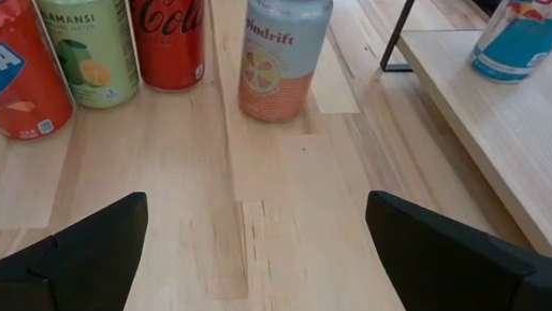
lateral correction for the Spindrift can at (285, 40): right
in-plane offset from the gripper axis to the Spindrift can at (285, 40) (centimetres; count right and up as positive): (3.1, 3.8)
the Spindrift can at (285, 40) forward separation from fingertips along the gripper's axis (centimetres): 17.3
